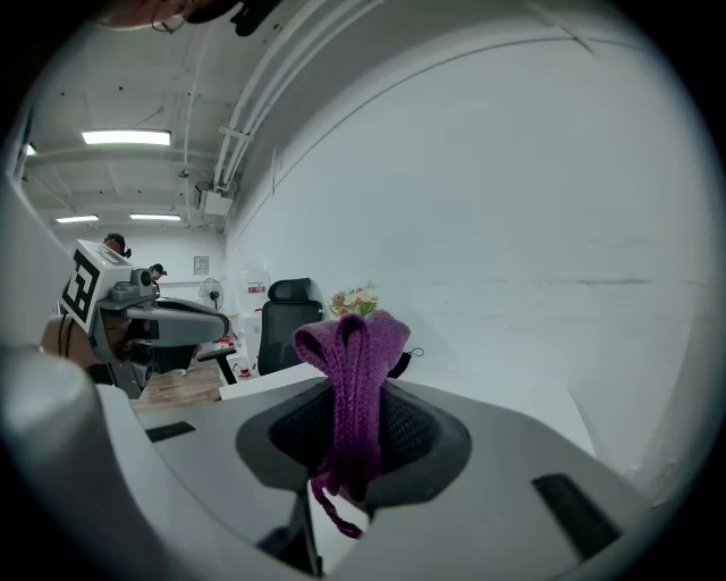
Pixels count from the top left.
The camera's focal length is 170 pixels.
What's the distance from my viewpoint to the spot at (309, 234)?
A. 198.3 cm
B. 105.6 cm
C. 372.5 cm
B

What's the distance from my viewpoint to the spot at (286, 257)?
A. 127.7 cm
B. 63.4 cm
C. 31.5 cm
A

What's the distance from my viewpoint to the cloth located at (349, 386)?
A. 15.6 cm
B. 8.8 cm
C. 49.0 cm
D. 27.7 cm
B

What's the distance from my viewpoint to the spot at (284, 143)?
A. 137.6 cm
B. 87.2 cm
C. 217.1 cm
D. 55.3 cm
A

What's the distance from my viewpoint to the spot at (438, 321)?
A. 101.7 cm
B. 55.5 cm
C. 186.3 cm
B

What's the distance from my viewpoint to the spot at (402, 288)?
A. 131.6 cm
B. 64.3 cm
B

